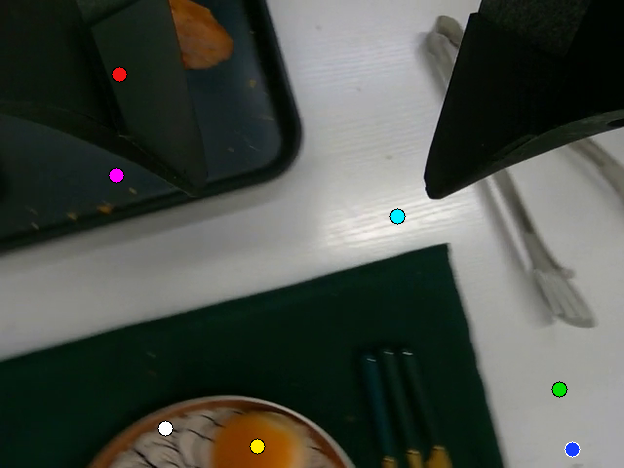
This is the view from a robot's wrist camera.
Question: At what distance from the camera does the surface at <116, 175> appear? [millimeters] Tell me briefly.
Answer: The camera is 295 mm from the surface at <116, 175>.

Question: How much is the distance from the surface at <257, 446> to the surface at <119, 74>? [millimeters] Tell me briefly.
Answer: ~217 mm

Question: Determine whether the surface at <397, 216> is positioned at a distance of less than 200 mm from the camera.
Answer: no

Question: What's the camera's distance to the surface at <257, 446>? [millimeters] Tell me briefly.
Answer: About 227 mm.

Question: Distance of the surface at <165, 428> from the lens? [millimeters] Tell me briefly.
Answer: Approximately 265 mm.

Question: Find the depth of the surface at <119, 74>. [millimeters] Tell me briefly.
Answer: 79 mm, roughly.

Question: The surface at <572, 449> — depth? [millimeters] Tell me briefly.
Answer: The depth is 318 mm.

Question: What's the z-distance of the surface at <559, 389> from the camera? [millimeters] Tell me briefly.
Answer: About 320 mm from the camera.

